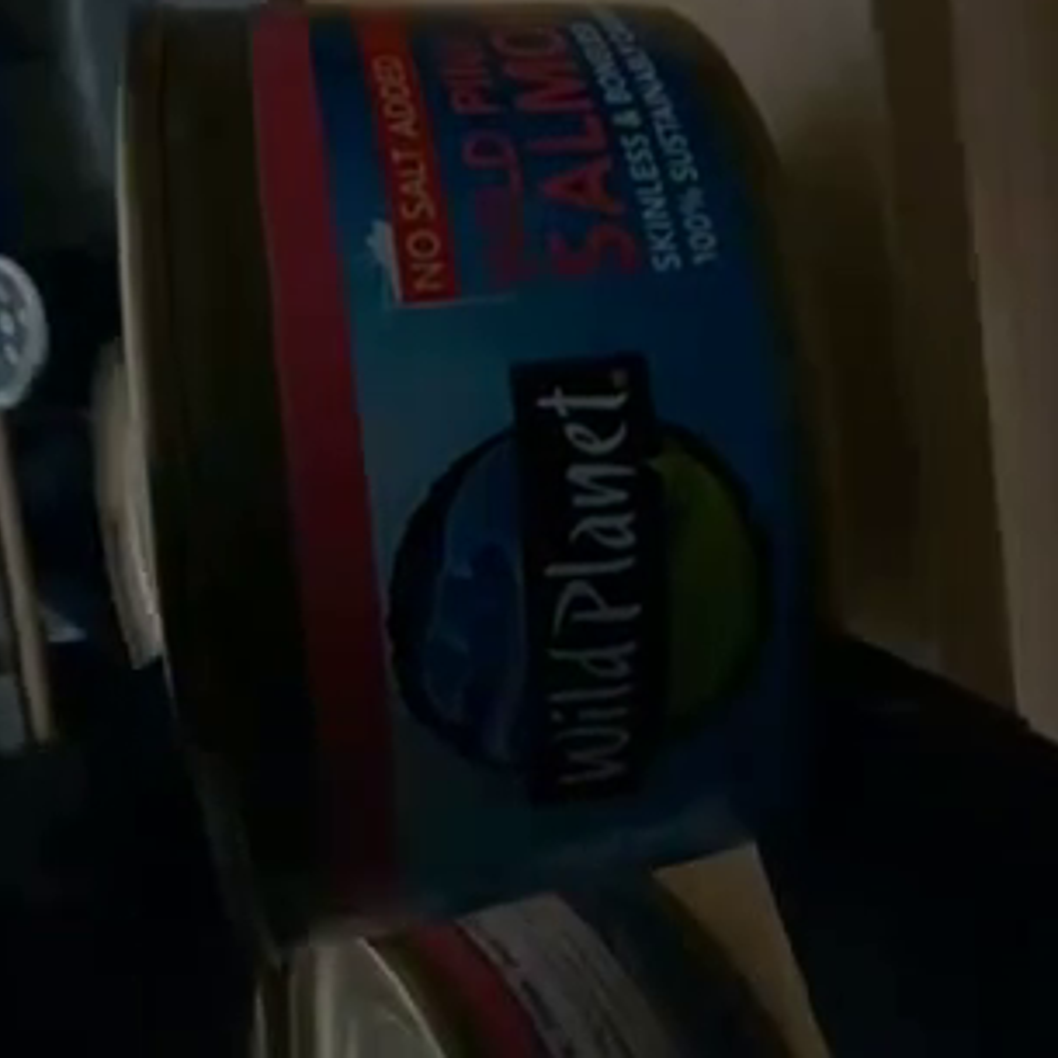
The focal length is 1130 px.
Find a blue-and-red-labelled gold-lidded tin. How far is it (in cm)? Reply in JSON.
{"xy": [463, 417], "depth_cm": 7.8}
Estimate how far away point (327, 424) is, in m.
0.076
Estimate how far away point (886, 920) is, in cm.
7.5
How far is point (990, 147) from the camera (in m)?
0.116
